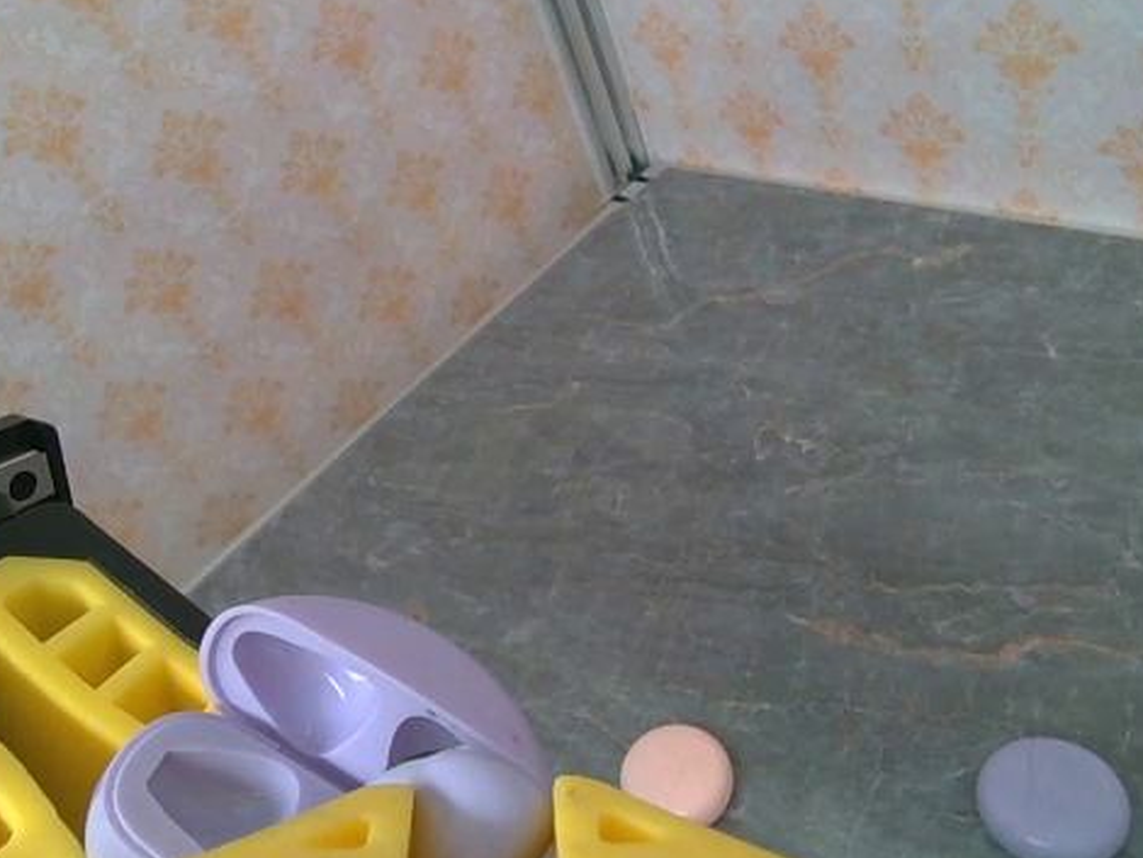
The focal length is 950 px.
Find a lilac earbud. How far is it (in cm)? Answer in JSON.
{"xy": [482, 817], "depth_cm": 8.7}
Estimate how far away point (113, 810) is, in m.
0.10
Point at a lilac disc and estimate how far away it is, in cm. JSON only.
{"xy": [1049, 800], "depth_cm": 34.7}
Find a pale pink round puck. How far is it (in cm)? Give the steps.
Position in the image: (677, 769)
Edges: (631, 747), (734, 792)
Apparent span = √((734 - 631)² + (792 - 747)²) = 112 px
Real span ≈ 4.8 cm
Distance from the camera = focal length · real span / apparent span = 950 · 4.8 / 112 = 40.7 cm
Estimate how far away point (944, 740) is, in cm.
39.6
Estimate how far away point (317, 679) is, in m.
0.12
